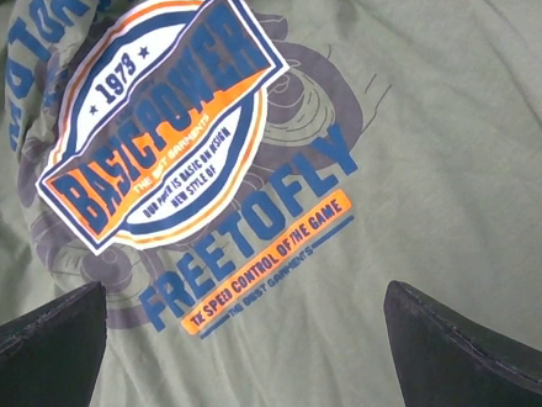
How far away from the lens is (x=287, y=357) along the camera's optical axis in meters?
0.284

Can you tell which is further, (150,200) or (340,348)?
(150,200)

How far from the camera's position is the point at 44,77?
0.299m

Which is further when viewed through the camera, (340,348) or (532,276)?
(340,348)

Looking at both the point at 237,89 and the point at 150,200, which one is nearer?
the point at 237,89

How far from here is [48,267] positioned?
0.998ft

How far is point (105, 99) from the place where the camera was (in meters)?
0.299

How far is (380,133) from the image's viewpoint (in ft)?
0.837

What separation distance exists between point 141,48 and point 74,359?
0.706ft

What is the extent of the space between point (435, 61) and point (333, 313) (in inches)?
5.63

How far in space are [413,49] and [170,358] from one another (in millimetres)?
230

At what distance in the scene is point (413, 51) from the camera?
0.243 meters

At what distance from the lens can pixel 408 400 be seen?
0.410 feet

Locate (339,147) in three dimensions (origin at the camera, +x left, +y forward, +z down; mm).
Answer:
(-36, 262, -30)

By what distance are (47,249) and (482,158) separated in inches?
10.25

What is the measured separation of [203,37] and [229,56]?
19mm

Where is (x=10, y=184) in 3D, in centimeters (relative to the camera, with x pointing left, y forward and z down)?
(17.9, 32.8, -1.3)

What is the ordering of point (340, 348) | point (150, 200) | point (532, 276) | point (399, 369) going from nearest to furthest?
point (399, 369), point (532, 276), point (340, 348), point (150, 200)

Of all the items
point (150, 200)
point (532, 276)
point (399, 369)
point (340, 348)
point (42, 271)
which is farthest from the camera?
point (42, 271)

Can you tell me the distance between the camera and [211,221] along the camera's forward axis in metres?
0.290

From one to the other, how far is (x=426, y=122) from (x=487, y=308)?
3.98 inches

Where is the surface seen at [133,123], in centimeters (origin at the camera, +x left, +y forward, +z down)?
(8.4, 29.7, -4.8)

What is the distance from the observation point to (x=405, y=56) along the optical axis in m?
0.245
